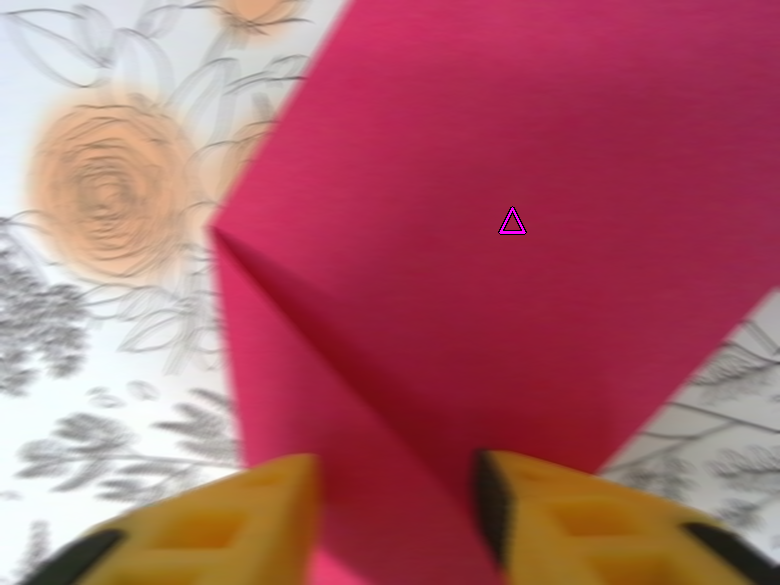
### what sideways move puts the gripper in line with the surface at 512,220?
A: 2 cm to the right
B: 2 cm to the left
A: 2 cm to the right

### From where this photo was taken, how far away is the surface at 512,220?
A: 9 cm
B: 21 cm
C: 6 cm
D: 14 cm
A: 9 cm

